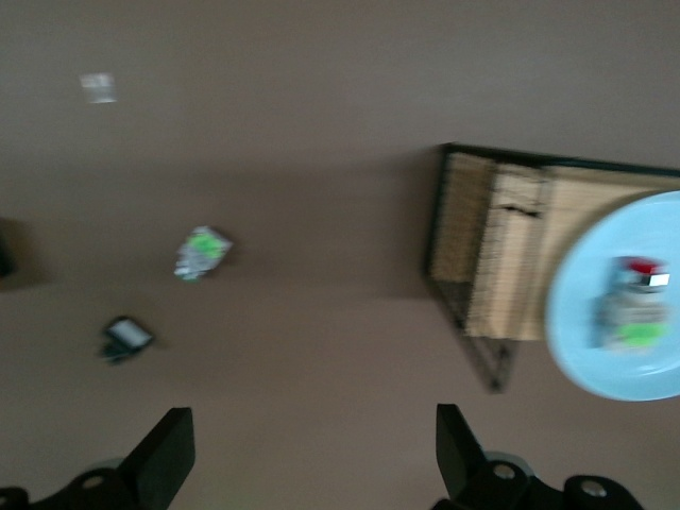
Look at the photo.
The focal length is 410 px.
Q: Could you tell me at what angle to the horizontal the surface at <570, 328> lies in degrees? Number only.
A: 26
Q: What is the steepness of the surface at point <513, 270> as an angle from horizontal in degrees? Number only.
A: 9
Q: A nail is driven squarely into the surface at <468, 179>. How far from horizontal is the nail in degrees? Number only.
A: 18
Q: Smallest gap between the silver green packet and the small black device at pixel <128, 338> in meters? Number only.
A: 0.101
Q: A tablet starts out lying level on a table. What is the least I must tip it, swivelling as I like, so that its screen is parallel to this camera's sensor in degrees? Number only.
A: 17
